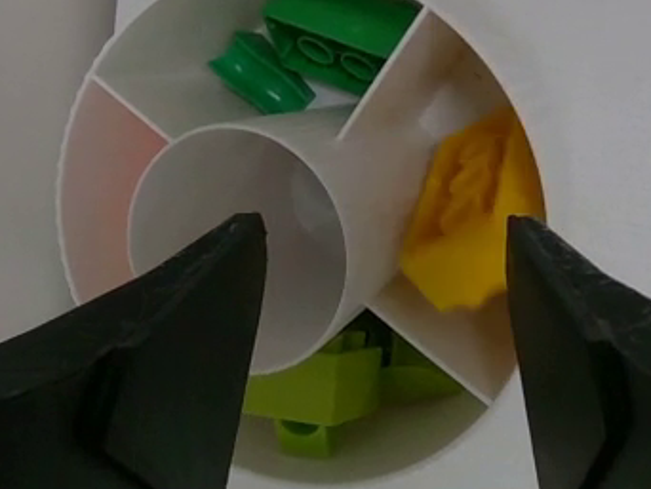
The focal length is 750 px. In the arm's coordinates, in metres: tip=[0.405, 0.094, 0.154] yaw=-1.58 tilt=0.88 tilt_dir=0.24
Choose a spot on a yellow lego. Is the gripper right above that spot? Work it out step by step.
Yellow lego: pixel (482, 183)
Going straight down, the gripper lands at: (449, 197)
Offset right in the image: about 0.009 m
Offset up in the image: about 0.004 m
Image right, in the arm's axes = (cos(yaw), sin(yaw)) = (cos(-1.58), sin(-1.58)) = (-0.009, -1.000)
Image up, in the arm's axes = (-sin(yaw), cos(yaw)) = (1.000, -0.009)
Move = offset right * image right + offset up * image up = 0.009 * (-0.009, -1.000) + 0.004 * (1.000, -0.009) = (0.004, -0.009) m
New position = tip + move = (0.405, 0.094) + (0.004, -0.009) = (0.409, 0.085) m
Length of the move = sqrt(0.004^2 + (-0.009)^2) = 0.010 m
Lined up (within 0.02 m)? 0.010 < 0.02, so yes
